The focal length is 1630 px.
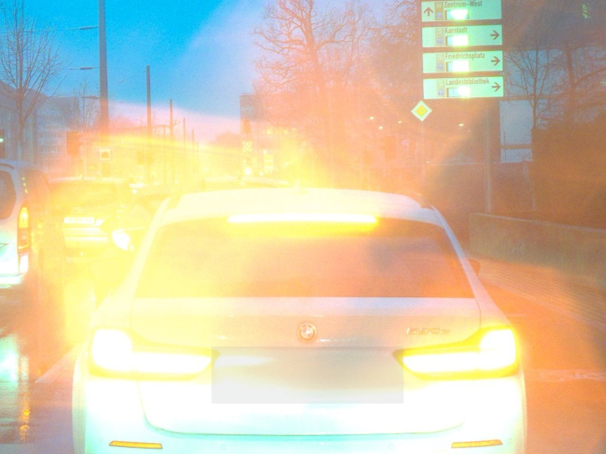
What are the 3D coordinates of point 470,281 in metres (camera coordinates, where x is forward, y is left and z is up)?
(5.97, -0.61, -0.20)

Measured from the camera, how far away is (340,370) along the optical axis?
19.5ft

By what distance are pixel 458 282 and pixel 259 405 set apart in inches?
33.5

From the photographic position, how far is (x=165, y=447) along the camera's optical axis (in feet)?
19.1

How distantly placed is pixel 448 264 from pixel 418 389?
461 mm

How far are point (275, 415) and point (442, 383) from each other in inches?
24.2

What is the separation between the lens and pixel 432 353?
19.4ft

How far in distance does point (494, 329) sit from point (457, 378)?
0.22 m

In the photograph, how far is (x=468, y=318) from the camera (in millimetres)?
5945

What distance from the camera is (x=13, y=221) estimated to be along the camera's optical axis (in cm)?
1847

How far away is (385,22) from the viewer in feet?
143

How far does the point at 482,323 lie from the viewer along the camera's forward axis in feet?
19.5

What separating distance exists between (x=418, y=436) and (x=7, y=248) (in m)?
13.2

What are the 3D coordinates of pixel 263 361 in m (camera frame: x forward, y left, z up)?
(5.92, 0.14, -0.49)

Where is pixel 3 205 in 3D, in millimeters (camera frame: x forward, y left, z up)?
(18497, 3409, 240)

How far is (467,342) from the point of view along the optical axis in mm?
5931

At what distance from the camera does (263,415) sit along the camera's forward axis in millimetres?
5904

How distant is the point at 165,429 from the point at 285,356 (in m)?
0.50
